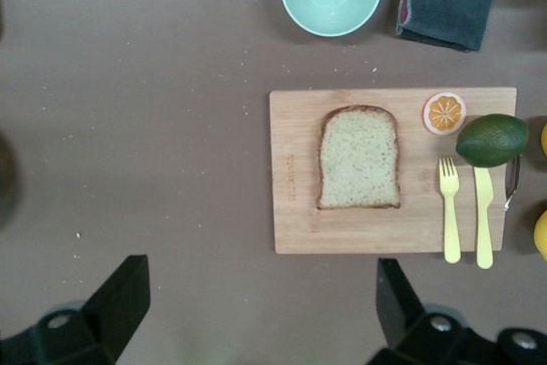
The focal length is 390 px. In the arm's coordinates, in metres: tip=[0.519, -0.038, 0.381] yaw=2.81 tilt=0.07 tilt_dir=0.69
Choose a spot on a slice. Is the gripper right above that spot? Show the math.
Slice: pixel (358, 156)
Going straight down, the gripper lands at: (291, 121)
Error right in the image ≈ 0.090 m
Error up in the image ≈ -0.045 m
Image right, in the arm's axes = (cos(yaw), sin(yaw)) = (cos(2.81), sin(2.81)) = (-0.946, 0.326)
Image up, in the arm's axes = (-sin(yaw), cos(yaw)) = (-0.326, -0.946)
Move = error right · image right + error up · image up = 0.090 · (-0.946, 0.326) + (-0.045) · (-0.326, -0.946) = (-0.070, 0.072) m
Goal = tip + move = (0.519, -0.038) + (-0.070, 0.072) = (0.449, 0.034) m
Distance to move = √((-0.070)² + 0.072²) = 0.100 m
Lined up (within 0.02 m)? 0.100 ≥ 0.02, so no
